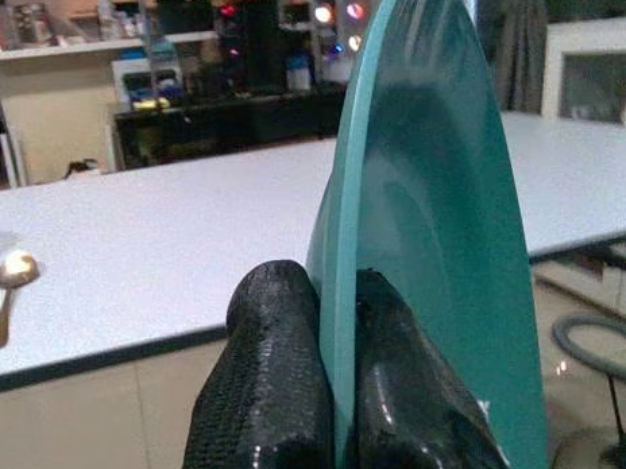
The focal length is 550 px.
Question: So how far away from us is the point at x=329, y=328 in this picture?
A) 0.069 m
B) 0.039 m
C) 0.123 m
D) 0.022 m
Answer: A)

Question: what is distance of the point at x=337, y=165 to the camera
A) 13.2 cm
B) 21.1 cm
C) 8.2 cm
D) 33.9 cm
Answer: C)

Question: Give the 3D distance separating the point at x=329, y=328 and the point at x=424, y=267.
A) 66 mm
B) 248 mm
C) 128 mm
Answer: C)

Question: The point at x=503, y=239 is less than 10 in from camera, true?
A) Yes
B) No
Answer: A)

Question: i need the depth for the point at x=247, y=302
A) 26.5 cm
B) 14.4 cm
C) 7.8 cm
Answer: C)

